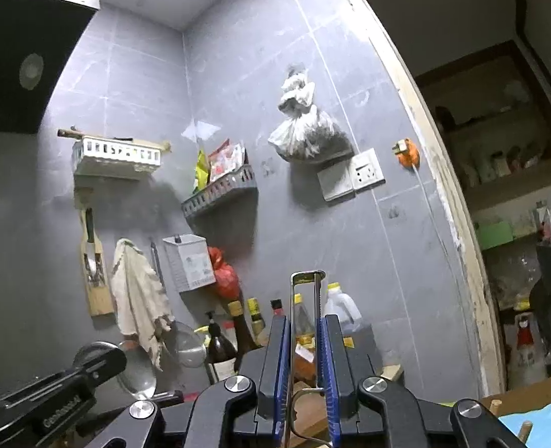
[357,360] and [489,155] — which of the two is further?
[489,155]

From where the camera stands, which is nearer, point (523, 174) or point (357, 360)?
point (357, 360)

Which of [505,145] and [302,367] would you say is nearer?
[302,367]

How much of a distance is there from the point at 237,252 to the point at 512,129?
181.4 centimetres

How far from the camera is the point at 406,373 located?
675 mm

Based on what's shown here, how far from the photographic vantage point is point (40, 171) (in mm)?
661

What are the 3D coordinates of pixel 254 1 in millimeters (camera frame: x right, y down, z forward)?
(-104, -903, 1026)

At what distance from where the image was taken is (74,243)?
0.69 m

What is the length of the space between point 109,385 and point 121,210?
490mm

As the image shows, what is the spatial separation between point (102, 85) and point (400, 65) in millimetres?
951

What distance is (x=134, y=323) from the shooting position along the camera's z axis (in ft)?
2.32

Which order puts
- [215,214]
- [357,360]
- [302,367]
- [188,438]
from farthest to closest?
[215,214] > [302,367] > [357,360] > [188,438]

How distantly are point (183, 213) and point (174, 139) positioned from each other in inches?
11.62

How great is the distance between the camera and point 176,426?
0.214 feet

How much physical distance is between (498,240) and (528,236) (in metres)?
0.22

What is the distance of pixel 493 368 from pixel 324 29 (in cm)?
106.8

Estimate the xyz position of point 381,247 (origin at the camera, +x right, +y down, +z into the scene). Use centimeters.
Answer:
(26.0, 5.7, 73.5)

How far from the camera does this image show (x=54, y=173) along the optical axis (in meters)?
0.69

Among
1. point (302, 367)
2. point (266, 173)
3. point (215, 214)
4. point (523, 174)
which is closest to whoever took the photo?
point (302, 367)

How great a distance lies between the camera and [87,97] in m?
0.83

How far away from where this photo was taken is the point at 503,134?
5.003 ft

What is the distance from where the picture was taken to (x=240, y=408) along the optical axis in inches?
2.86

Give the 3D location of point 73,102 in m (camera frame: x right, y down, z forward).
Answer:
(-0.647, -0.392, 0.785)
